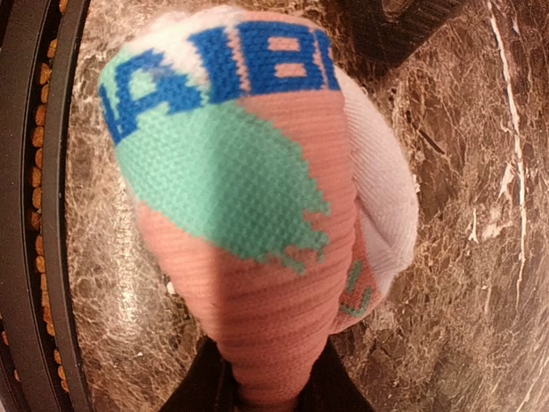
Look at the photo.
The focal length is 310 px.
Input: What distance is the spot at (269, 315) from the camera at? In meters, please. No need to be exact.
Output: 0.05m
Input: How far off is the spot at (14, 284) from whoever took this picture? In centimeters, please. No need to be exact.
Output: 9cm
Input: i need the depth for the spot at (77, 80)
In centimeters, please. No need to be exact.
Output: 9cm
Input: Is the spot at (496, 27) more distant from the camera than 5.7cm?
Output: Yes
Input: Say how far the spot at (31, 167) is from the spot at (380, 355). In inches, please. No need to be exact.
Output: 7in
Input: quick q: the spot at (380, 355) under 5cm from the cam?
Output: No
